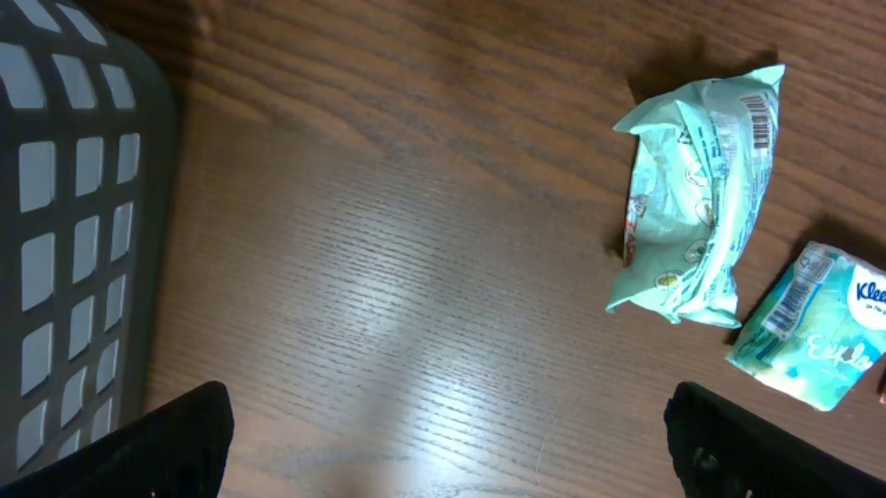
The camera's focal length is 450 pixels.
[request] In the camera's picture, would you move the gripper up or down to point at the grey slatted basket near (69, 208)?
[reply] up
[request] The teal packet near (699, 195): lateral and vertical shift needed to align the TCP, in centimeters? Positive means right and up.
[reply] (11.0, 0.8)
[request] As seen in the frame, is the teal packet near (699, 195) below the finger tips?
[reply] no
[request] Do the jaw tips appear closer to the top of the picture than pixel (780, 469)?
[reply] yes
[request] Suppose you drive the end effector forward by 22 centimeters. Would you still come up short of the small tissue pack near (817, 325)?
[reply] no
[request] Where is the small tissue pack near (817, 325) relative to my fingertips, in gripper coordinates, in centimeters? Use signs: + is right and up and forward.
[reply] (17.7, -5.3, 10.4)
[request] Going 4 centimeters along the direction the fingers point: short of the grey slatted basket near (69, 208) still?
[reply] yes
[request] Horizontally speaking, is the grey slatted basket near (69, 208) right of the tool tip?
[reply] no
